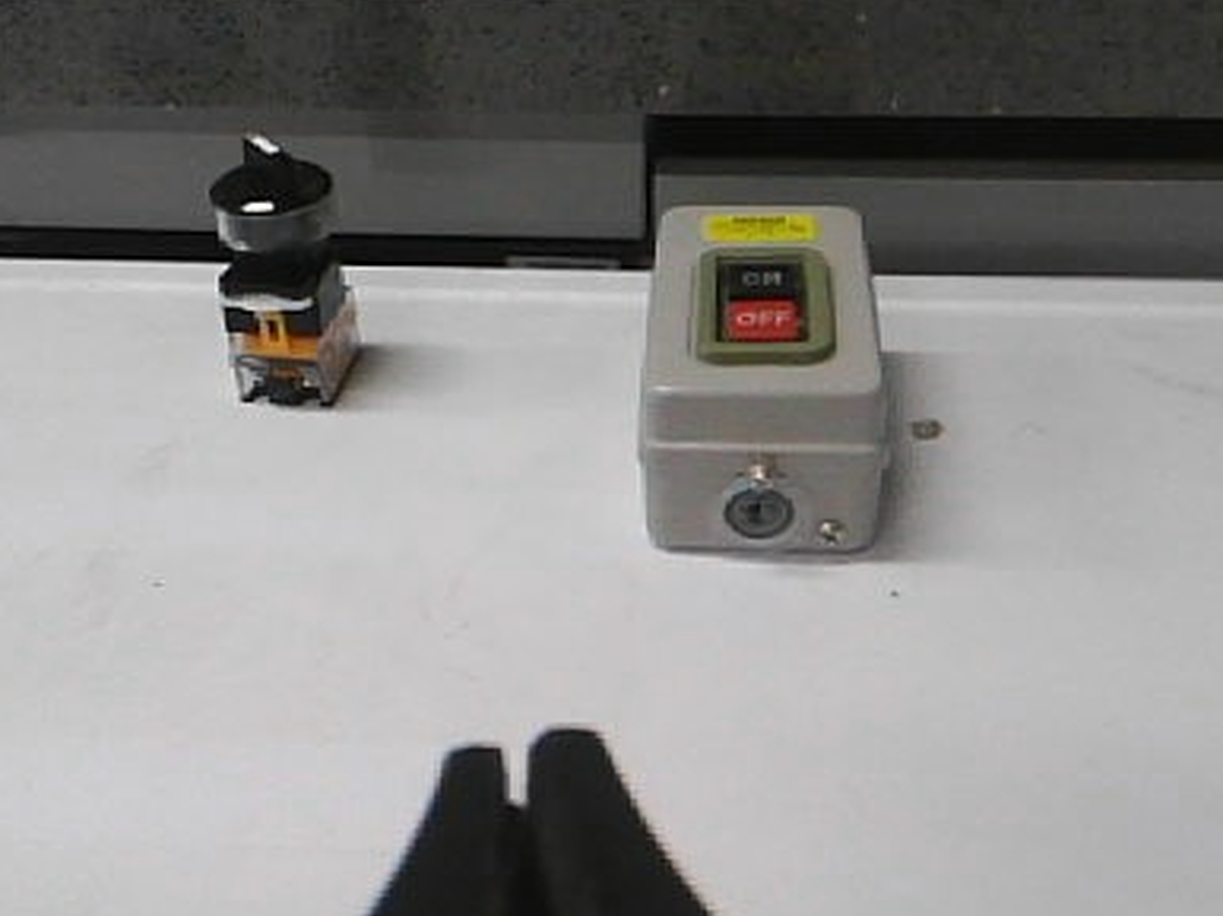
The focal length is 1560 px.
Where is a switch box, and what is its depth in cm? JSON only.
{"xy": [761, 388], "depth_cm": 36.2}
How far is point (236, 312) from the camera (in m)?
0.44
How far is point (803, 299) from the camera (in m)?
0.39
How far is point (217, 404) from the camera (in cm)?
46.5
